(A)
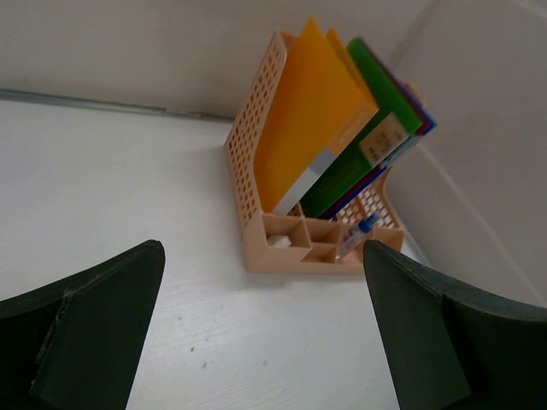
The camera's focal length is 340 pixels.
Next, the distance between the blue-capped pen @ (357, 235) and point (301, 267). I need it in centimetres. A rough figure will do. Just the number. 11
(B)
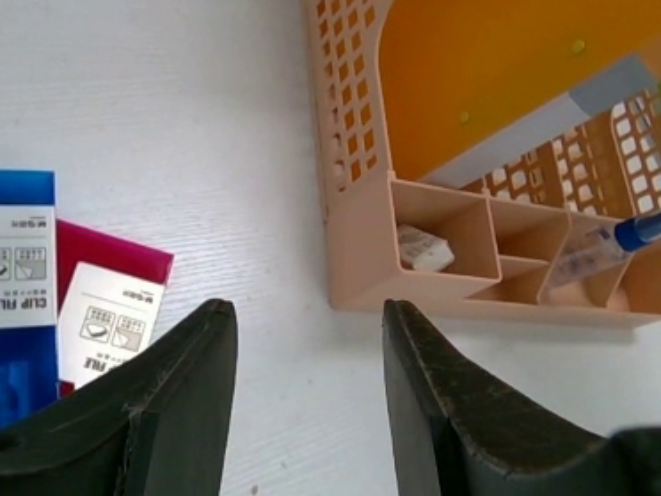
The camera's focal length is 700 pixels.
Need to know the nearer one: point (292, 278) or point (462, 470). point (462, 470)
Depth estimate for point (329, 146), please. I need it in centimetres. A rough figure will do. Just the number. 52
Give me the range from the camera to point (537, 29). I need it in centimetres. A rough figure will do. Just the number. 38
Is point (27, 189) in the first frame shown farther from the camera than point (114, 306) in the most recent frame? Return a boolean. true
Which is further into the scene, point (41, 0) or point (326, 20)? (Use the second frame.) point (326, 20)
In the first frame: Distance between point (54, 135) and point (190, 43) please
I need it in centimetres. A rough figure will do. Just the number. 30
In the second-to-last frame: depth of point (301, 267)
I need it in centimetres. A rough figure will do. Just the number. 57
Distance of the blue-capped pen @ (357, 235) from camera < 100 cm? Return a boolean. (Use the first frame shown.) true
